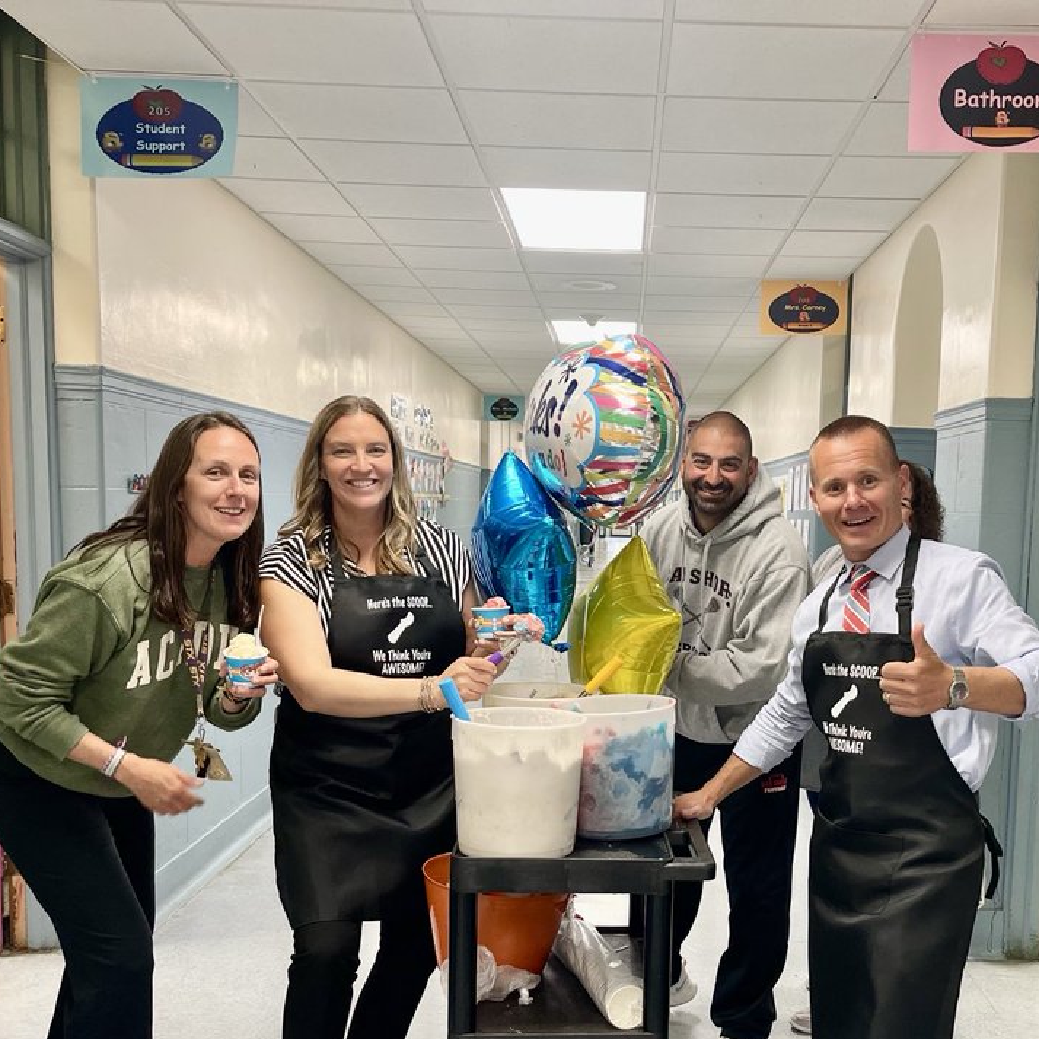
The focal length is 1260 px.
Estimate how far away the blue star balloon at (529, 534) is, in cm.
244.7
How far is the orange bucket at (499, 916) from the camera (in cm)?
226.6
